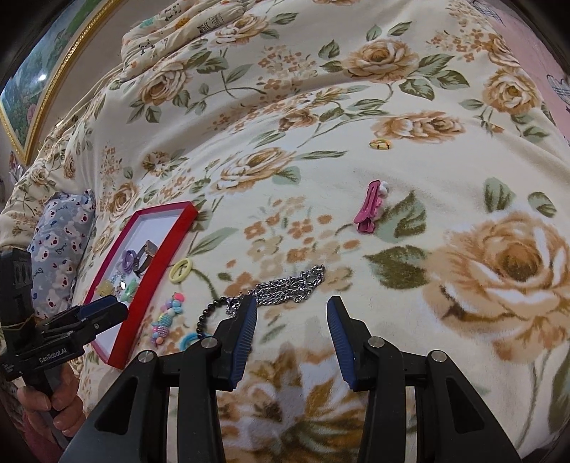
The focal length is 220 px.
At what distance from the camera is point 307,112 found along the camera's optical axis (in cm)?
37.8

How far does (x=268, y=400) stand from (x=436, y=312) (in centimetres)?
12.3

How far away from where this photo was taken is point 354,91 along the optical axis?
1.202 feet

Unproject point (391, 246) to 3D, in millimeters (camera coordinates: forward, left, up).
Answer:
(160, -81, -2)

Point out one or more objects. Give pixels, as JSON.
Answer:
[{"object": "silver chain", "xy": [288, 285]}]

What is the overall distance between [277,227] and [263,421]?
7.13 inches

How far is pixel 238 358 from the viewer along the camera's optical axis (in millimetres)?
75

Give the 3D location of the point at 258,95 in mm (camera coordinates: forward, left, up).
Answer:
(426, 72, 349)

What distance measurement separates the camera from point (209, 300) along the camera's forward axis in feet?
0.670

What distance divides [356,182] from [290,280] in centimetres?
12.4

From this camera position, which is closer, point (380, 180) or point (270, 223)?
point (380, 180)

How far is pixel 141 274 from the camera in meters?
0.290

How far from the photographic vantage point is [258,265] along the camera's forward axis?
210 millimetres

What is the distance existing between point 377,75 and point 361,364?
1.766 ft

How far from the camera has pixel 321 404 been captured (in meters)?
0.104

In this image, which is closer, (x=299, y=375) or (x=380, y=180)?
(x=299, y=375)

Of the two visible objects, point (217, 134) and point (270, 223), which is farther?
point (217, 134)

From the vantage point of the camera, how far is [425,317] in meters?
0.114
